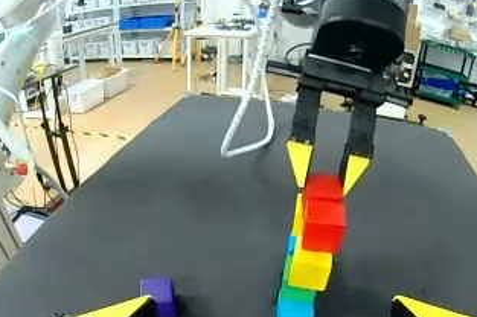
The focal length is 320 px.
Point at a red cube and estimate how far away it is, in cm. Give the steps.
Position in the image: (325, 221)
Edges: (323, 200), (323, 252)
Size in pixels = 252 - 200 = 52 px
Real size ~ 4.0 cm
Distance = focal length * real size / size in pixels = 320 * 4.0 / 52 = 24.6 cm
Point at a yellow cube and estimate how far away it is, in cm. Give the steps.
Position in the image: (311, 267)
Edges: (291, 260), (332, 269)
Size in pixels = sqrt((332 - 291)**2 + (269 - 260)**2) = 42 px
Real size ~ 3.2 cm
Distance = focal length * real size / size in pixels = 320 * 3.2 / 42 = 24.4 cm
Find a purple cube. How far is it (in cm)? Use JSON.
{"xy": [151, 287], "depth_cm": 27.1}
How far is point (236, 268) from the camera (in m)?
0.34
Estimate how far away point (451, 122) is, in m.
3.13
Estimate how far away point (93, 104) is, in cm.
265.5
